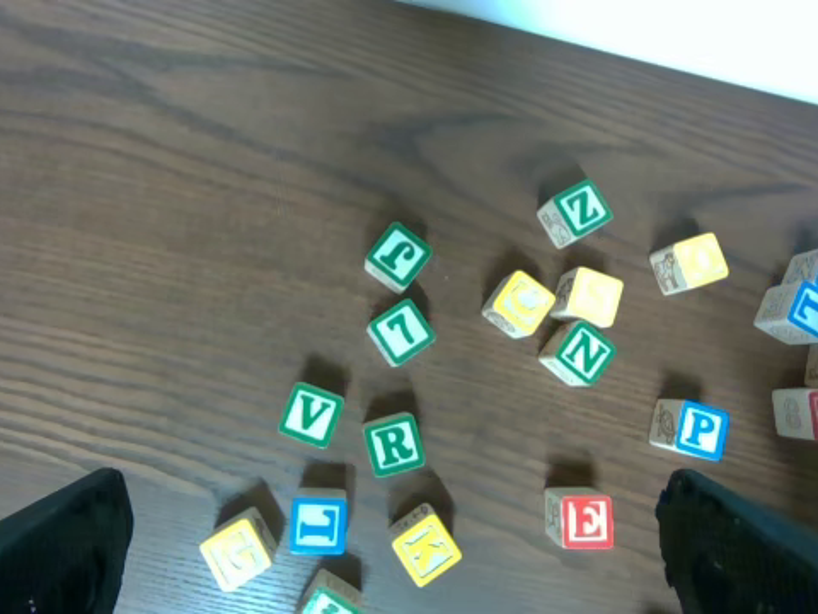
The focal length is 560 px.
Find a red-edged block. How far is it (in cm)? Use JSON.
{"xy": [580, 527], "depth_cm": 32.0}
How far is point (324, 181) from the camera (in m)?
0.369
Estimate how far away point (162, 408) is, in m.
0.341
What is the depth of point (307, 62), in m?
0.381
